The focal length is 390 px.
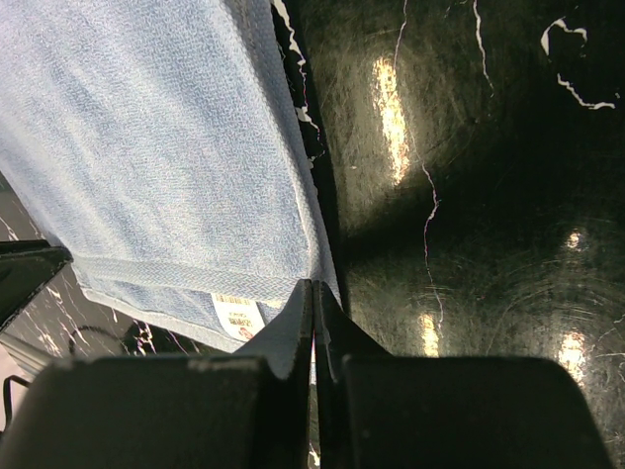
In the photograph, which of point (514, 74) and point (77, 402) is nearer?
point (77, 402)

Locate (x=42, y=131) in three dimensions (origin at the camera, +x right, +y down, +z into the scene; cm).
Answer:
(-15.5, -5.9, 22.2)

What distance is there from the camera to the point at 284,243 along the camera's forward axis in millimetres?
156

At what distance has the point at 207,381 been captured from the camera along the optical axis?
0.033 meters

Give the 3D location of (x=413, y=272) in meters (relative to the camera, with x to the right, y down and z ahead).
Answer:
(0.036, 0.013, 0.136)

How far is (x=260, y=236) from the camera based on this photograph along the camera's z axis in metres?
0.163

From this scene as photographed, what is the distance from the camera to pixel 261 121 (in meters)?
0.130

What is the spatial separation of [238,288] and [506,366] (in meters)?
0.167

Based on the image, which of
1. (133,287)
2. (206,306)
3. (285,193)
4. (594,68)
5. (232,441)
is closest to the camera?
(232,441)

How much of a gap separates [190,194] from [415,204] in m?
0.102

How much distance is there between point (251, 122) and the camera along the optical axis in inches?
5.22

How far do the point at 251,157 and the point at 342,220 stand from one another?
4.0 cm

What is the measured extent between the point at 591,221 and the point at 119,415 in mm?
112

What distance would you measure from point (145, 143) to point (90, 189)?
7.5 centimetres

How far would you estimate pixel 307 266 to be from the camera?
0.154 m

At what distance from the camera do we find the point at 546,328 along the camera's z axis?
0.119 meters

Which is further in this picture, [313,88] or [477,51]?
[313,88]

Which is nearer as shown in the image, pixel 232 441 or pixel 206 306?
pixel 232 441

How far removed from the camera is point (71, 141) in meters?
0.210

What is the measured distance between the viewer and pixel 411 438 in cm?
2.9

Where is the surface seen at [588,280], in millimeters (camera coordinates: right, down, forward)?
(77, 13, 105)

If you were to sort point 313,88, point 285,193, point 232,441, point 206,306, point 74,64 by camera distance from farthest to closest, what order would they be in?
1. point 206,306
2. point 74,64
3. point 285,193
4. point 313,88
5. point 232,441

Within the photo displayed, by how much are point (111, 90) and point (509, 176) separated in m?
0.161
